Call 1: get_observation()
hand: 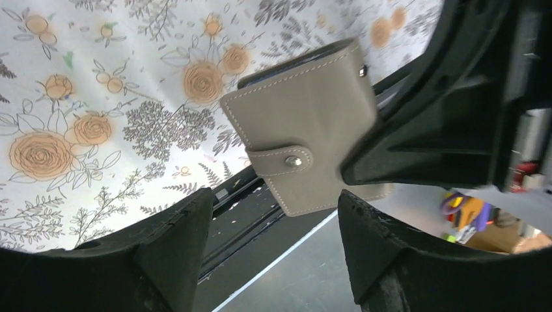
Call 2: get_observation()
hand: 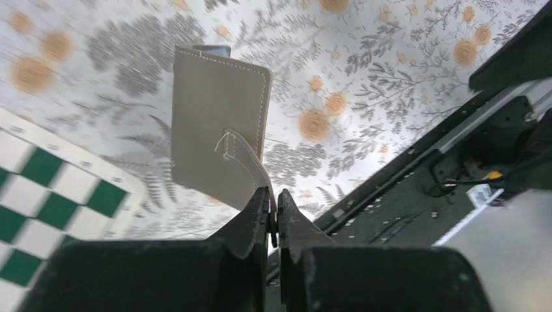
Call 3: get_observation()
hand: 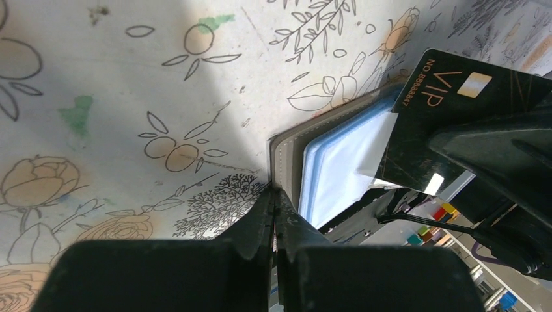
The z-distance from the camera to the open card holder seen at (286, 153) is 12.9 centimetres.
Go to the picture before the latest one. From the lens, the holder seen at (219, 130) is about 18.9 centimetres away.
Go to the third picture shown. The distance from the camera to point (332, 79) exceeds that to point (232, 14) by 4.2 centimetres.
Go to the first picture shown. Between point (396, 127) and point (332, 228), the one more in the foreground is point (396, 127).
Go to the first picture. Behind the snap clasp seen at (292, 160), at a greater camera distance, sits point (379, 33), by 21.3 centimetres.
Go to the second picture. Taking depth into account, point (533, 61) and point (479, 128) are 28.2 centimetres apart.
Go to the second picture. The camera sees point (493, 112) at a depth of 42.6 centimetres.
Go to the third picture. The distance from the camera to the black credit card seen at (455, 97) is 12.9 centimetres.
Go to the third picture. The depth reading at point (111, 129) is 7.7 centimetres.
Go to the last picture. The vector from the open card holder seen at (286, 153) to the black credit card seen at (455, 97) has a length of 8.3 centimetres.
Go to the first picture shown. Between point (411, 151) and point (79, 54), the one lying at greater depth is point (79, 54).
